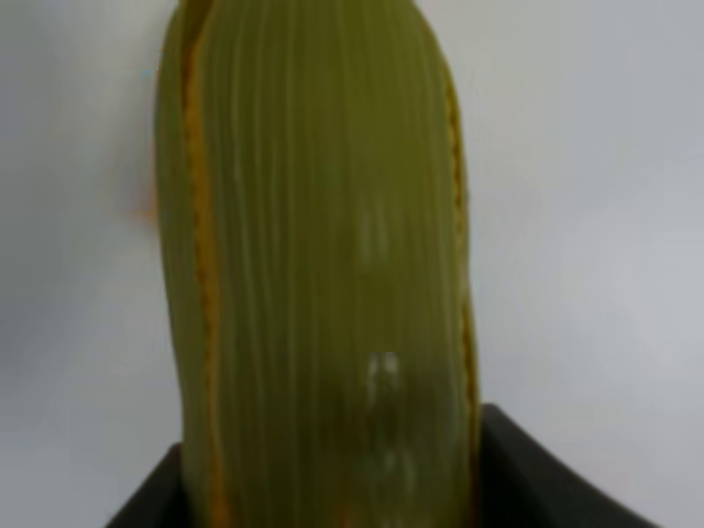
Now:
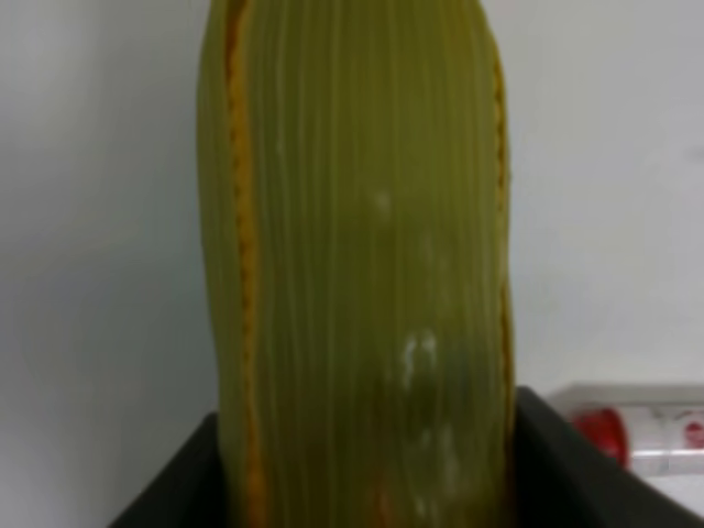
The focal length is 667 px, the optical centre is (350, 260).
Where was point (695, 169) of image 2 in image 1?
out of view
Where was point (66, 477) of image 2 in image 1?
out of view
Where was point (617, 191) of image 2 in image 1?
out of view
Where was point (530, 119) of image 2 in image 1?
out of view
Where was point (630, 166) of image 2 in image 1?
out of view
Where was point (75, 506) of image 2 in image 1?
out of view
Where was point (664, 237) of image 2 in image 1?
out of view
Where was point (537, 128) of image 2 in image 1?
out of view
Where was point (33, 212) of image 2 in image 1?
out of view
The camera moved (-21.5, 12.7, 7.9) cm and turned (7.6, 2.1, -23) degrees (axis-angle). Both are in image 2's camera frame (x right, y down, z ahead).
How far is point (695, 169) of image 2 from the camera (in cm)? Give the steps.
Same point in image 1: out of view, so can't triangulate
Depth by eye ~ 15.1 cm
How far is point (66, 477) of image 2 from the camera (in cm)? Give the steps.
Same point in image 1: out of view, so can't triangulate
Depth by eye ~ 13.6 cm
